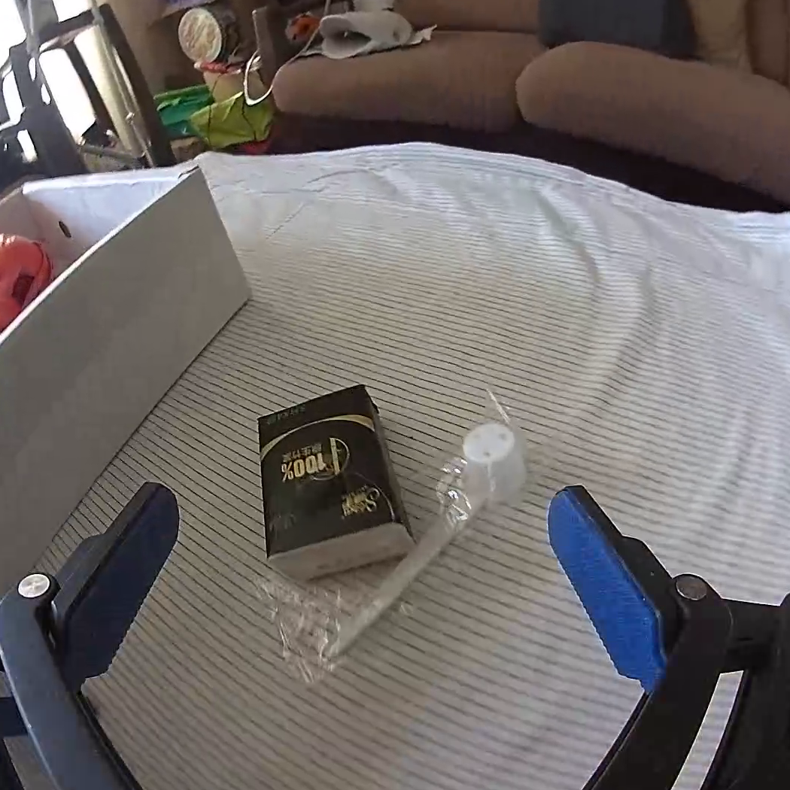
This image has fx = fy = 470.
Width-wise, the dark small box seen at 333,505 comes in at 49mm.
From the lens, the dark small box seen at 333,505 is about 157mm away.
